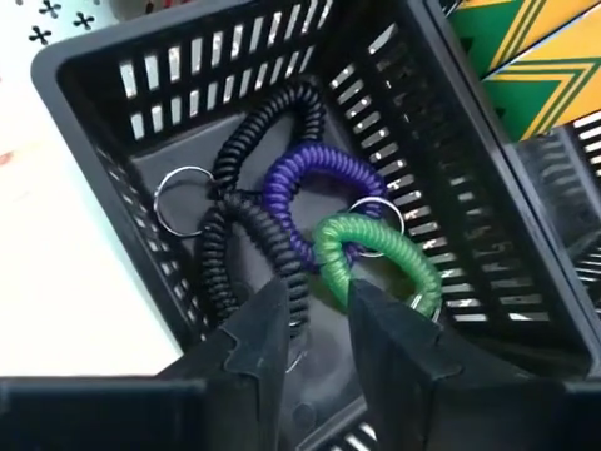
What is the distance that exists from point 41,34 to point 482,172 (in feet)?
0.530

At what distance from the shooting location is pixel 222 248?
14.8 cm

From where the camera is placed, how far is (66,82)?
0.100m

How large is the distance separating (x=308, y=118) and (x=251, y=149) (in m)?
0.028

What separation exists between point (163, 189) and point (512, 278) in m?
0.133

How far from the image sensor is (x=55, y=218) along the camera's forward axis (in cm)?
26.8

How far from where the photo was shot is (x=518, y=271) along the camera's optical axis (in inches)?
5.75

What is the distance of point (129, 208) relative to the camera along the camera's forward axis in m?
0.101

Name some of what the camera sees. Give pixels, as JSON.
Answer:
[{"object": "black mesh tray", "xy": [119, 164]}]

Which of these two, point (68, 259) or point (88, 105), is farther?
point (68, 259)

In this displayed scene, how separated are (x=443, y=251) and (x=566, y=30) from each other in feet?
0.280

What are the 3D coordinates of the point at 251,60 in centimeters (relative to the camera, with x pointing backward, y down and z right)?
(-14.5, -5.9, -1.8)

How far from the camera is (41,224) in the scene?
0.264 metres

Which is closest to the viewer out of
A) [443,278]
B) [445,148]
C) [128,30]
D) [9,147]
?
[128,30]

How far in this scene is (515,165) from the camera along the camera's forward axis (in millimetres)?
135

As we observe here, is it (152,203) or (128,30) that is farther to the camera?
(152,203)

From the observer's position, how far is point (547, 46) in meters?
0.128

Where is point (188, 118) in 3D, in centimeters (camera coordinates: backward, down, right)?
(-15.3, -4.1, -4.3)
